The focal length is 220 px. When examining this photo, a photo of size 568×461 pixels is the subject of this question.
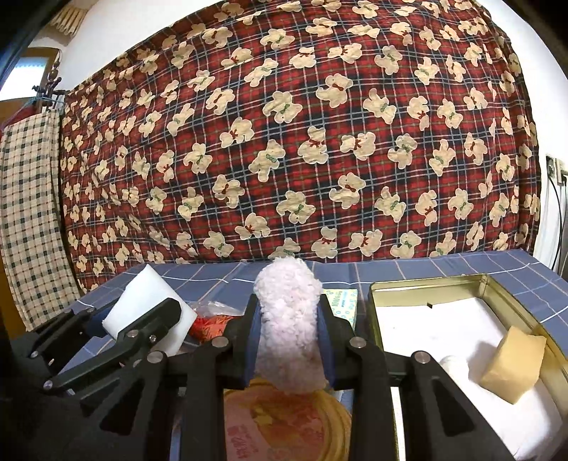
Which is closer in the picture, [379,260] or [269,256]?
[379,260]

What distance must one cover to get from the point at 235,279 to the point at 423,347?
0.350 metres

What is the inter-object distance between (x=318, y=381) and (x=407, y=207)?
1.378ft

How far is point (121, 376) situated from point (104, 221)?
812 mm

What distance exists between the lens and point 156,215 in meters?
0.486

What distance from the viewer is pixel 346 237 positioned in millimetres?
453

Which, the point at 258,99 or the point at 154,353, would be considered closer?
the point at 154,353

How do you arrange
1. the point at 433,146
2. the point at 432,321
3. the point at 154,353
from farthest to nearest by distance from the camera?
1. the point at 433,146
2. the point at 432,321
3. the point at 154,353

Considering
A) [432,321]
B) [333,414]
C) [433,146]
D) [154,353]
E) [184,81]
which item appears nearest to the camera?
[154,353]

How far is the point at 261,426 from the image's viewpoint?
0.319ft

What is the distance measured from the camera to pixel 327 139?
0.380 meters

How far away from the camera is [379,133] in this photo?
36.2 centimetres

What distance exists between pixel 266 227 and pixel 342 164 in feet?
0.669

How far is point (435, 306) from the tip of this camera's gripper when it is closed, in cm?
24.1

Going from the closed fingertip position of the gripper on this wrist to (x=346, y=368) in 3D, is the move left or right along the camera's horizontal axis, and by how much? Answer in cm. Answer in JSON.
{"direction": "right", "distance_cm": 2.0}

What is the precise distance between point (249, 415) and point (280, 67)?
0.531 m

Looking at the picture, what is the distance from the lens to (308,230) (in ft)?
1.487

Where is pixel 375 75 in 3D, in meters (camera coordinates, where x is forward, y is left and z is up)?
(0.312, -0.177, 0.340)

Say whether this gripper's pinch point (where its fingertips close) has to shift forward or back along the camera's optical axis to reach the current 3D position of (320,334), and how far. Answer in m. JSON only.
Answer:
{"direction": "back", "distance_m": 0.034}

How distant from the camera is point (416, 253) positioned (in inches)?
17.22

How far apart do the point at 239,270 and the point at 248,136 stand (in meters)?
0.283

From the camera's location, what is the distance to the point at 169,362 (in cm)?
6.7

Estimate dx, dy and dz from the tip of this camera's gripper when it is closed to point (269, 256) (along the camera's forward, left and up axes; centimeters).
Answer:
(36.1, 4.0, 0.9)

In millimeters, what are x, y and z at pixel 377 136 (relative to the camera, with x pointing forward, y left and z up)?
(365, -179, 212)

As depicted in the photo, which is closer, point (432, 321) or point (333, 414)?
point (333, 414)

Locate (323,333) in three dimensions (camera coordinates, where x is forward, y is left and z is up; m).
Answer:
(0.089, -0.016, -0.039)

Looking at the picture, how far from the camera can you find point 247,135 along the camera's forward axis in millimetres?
392
